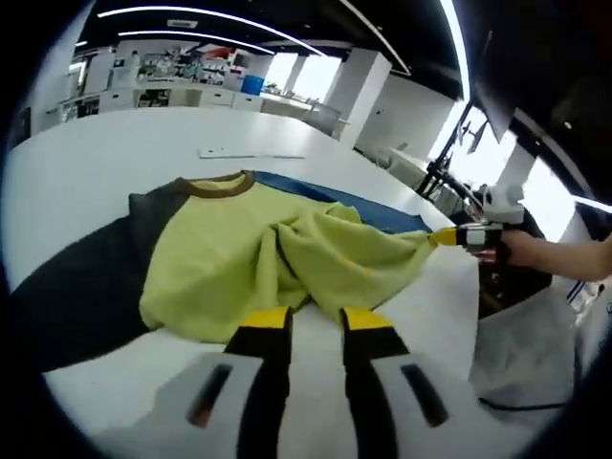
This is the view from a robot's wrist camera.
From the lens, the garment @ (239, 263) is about 16.3cm away.
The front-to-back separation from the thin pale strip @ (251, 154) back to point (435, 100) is 314.3cm.
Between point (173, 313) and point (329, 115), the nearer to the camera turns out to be point (173, 313).
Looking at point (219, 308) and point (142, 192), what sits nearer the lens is point (219, 308).
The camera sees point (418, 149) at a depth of 421.5cm.
